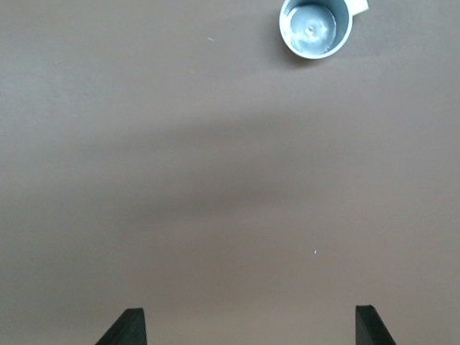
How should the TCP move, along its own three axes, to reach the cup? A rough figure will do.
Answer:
right: 7 cm; up: 25 cm; forward: 35 cm
